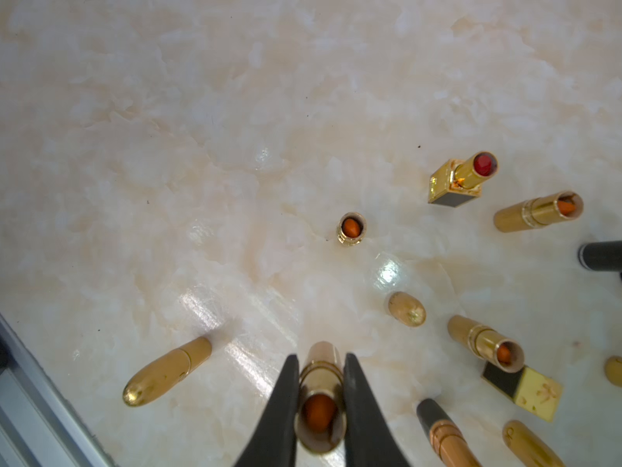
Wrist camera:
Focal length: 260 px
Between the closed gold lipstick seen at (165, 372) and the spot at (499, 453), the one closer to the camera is the closed gold lipstick seen at (165, 372).
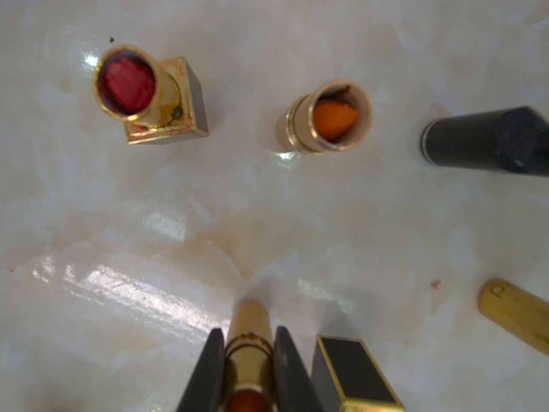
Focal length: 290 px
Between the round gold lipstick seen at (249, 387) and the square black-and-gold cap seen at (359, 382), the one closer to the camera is the round gold lipstick.
